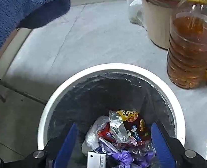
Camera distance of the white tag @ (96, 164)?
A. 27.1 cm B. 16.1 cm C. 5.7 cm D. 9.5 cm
A
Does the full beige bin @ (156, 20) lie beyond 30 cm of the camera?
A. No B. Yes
B
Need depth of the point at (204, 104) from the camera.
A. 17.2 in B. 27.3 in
A
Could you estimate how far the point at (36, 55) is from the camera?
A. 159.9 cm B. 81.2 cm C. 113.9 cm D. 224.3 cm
B
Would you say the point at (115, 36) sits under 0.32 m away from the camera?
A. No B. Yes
A
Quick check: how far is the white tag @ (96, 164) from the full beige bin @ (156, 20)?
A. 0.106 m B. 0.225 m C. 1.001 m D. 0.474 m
D
